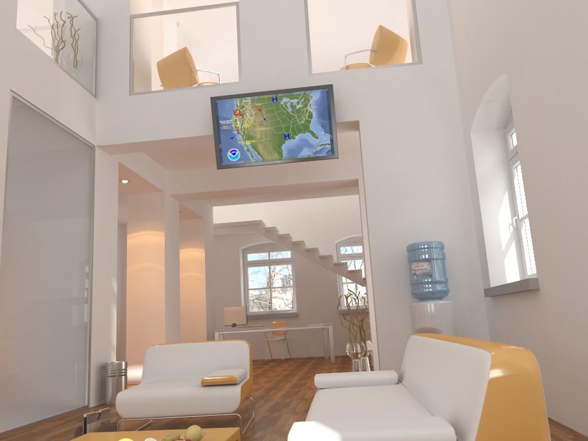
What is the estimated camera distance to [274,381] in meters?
7.03

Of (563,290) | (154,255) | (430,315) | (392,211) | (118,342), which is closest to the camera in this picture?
(563,290)

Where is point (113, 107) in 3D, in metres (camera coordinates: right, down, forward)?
(-2.19, -1.37, 6.19)

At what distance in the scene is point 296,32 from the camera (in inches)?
240

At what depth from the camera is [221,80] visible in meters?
6.11

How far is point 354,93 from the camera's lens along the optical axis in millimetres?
5856

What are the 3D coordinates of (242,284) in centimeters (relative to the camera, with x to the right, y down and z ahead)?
(-124, 154, 1227)

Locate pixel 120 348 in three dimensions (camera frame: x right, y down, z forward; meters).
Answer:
(-4.12, 3.03, 12.06)

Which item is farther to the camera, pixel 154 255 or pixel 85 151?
pixel 154 255

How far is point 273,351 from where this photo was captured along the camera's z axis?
38.4ft

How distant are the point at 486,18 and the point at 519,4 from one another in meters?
0.83

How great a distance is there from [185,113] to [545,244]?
4.21 m

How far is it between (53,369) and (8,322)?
0.82m

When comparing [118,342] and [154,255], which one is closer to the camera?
[154,255]

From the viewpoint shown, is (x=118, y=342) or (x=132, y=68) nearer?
(x=132, y=68)

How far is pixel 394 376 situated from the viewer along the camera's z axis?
3.21 m

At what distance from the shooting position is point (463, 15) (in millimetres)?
5199

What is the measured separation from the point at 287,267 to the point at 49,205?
31.0 ft

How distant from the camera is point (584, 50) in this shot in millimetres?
2736

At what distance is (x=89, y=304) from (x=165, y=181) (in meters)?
3.13

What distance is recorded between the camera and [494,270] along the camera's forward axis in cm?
501

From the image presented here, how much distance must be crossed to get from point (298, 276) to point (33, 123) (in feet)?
25.7

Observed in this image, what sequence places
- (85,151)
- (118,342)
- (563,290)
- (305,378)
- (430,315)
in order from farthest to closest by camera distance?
(118,342) → (305,378) → (85,151) → (430,315) → (563,290)
